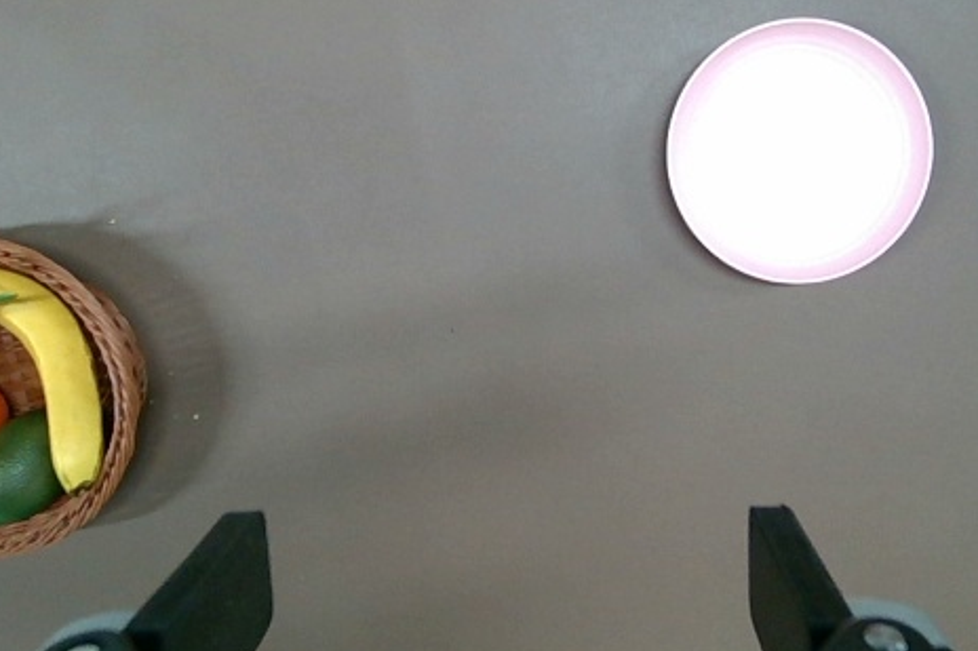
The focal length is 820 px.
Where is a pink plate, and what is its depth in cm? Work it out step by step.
Position in the image: (799, 144)
Endpoints: (669, 151), (932, 151)
Size in pixels = 932 - 669 = 263 px
Physical size: about 19.5 cm
Distance = focal length * physical size / size in pixels = 820 * 19.5 / 263 = 60.8 cm
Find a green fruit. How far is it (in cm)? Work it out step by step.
Position in the image: (13, 481)
Endpoints: (2, 426), (22, 519)
Size in pixels = sqrt((22 - 2)^2 + (519 - 426)^2) = 95 px
Physical size: about 7.0 cm
Distance = focal length * physical size / size in pixels = 820 * 7.0 / 95 = 60.4 cm
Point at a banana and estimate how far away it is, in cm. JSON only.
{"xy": [45, 327], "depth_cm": 59.8}
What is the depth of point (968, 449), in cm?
63.7
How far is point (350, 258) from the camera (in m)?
0.643
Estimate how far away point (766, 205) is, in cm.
61.8
